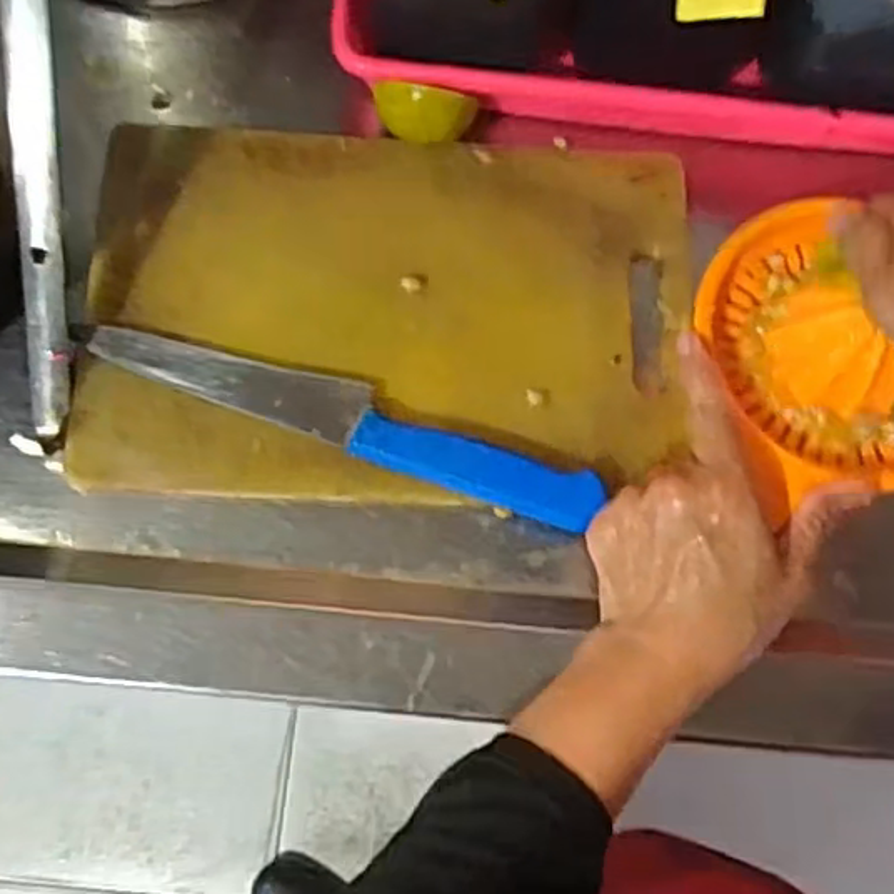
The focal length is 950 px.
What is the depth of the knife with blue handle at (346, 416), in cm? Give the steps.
Endpoints: (95, 327), (596, 516)
Actual span ≈ 24.8 cm
Span in the image = √((596 − 95)² + (516 − 327)²) = 535 px
Distance from the camera = focal length × actual span ÷ span in the image = 950 × 24.8 ÷ 535 = 44.0 cm
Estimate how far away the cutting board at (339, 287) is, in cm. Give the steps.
Endpoints: (86, 290), (685, 322)
Actual span ≈ 29.2 cm
Span in the image = √((685 − 86)² + (322 − 290)²) = 600 px
Distance from the camera = focal length × actual span ÷ span in the image = 950 × 29.2 ÷ 600 = 46.2 cm
